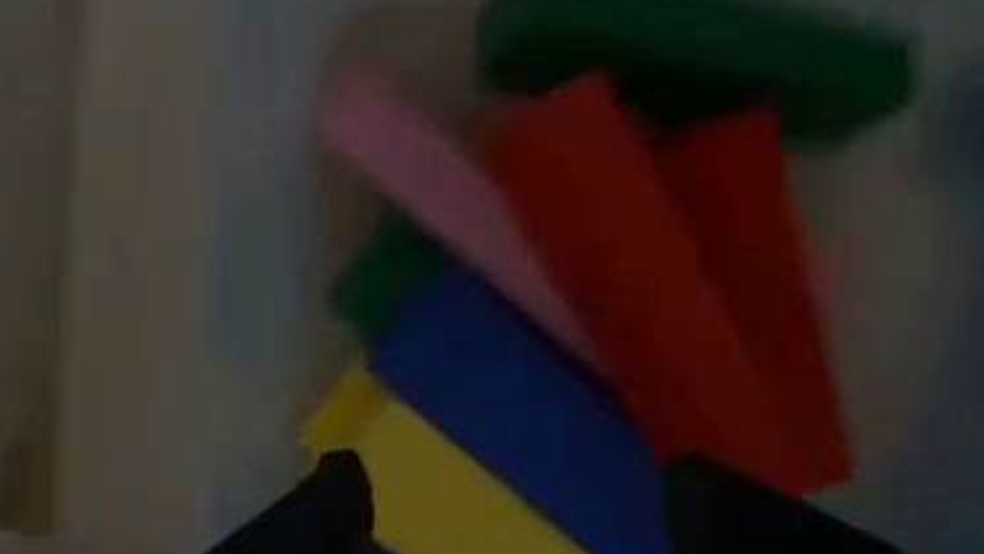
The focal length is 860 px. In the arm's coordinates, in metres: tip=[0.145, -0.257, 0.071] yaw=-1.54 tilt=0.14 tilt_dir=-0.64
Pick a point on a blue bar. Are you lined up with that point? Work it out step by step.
Blue bar: at (523, 394)
Where the gripper would land: (484, 384)
Gap right in the image ≈ 0.007 m
Gap up in the image ≈ -0.002 m
Image right, in the arm's axes = (cos(yaw), sin(yaw)) = (cos(-1.54), sin(-1.54)) = (0.031, -1.000)
Image up, in the arm's axes = (-sin(yaw), cos(yaw)) = (1.000, 0.031)
Move = gap right · image right + gap up · image up = 0.007 · (0.031, -1.000) + (-0.002) · (1.000, 0.031) = (-0.002, -0.007) m
Target = tip + move = (0.145, -0.257) + (-0.002, -0.007) = (0.143, -0.264) m
Distance to move = √((-0.002)² + (-0.007)²) = 0.007 m
Lined up (within 0.02 m)? 0.007 < 0.02, so yes
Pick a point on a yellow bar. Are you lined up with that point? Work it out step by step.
Yellow bar: at (484, 544)
Where the gripper would land: (484, 384)
Gap right in the image ≈ 0.000 m
Gap up in the image ≈ -0.032 m
Image right, in the arm's axes = (cos(yaw), sin(yaw)) = (cos(-1.54), sin(-1.54)) = (0.031, -1.000)
Image up, in the arm's axes = (-sin(yaw), cos(yaw)) = (1.000, 0.031)
Move = gap right · image right + gap up · image up = 0.000 · (0.031, -1.000) + (-0.032) · (1.000, 0.031) = (-0.032, -0.001) m
Target = tip + move = (0.145, -0.257) + (-0.032, -0.001) = (0.113, -0.258) m
Distance to move = √((-0.032)² + (-0.001)²) = 0.032 m
Lined up (within 0.02 m)? 0.032 ≥ 0.02, so no
